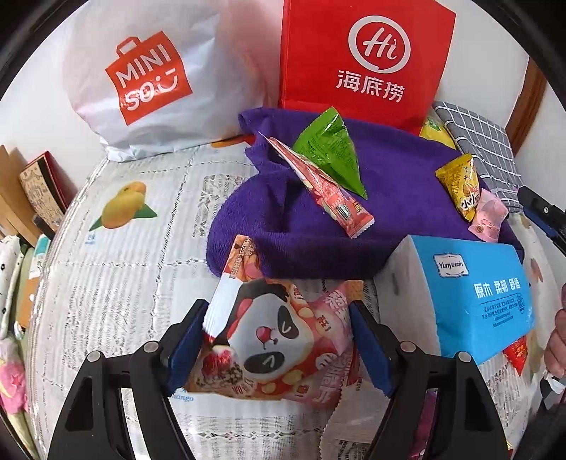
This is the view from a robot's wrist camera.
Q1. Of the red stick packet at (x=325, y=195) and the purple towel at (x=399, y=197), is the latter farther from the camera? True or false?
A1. true

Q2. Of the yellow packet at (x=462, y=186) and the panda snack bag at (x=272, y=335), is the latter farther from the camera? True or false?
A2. false

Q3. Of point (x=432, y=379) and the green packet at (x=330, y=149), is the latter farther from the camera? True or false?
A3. true

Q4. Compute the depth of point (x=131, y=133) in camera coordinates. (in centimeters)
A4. approximately 19.0 cm

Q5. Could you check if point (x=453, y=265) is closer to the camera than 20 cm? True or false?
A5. true

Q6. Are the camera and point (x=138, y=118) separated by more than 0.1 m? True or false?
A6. true

